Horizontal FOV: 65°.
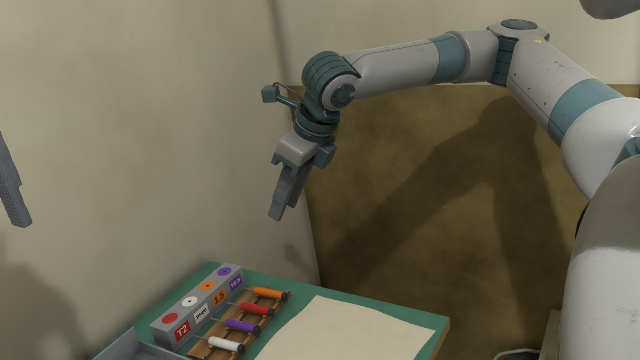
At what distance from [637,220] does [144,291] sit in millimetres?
958

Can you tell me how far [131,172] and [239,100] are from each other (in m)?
0.358

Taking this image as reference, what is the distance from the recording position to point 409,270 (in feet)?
4.837

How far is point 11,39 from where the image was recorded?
78.8 centimetres

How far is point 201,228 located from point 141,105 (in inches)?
12.80

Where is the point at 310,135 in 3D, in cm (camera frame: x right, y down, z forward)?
(-1.4, -6.8, 77.3)

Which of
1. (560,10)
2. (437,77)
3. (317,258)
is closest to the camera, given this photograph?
(437,77)

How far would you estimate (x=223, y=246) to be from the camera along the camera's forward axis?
1.256 meters

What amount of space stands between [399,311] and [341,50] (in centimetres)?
67.8

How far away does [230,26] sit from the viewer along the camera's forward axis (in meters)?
1.205

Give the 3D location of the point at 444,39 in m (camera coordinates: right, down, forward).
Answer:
(0.198, -0.224, 0.806)

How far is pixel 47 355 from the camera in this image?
0.887 m

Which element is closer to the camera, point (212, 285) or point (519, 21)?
point (519, 21)

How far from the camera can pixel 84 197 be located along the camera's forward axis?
0.920 metres

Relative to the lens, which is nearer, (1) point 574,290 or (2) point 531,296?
(1) point 574,290

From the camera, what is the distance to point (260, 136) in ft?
4.402

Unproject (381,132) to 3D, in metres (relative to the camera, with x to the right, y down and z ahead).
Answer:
(0.161, -0.124, 1.327)

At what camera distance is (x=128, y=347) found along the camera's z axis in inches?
35.68

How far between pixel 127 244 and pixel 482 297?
0.929 m

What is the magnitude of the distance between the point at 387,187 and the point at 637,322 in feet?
3.803

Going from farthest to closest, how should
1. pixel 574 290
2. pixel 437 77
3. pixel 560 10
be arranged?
pixel 560 10 > pixel 437 77 > pixel 574 290

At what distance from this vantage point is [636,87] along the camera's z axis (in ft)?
3.254

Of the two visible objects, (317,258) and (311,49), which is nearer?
(311,49)
